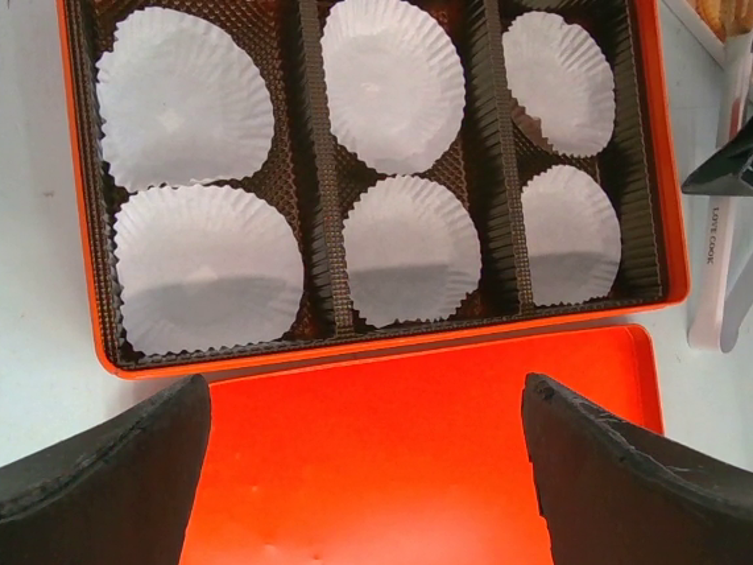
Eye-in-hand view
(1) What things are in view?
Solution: There is an open red-orange box with a dark divided tray and white paper liners, a red-orange lid or tray, a white-handled utensil, and dark gripper fingers.
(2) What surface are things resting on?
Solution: They are resting on a plain, light-coloured surface.
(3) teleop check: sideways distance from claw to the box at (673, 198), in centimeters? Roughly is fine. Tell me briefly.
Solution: 18cm to the right.
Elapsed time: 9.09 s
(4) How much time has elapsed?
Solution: The elapsed time is 9.09 s.
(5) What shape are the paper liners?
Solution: Roughly round with fluted edges
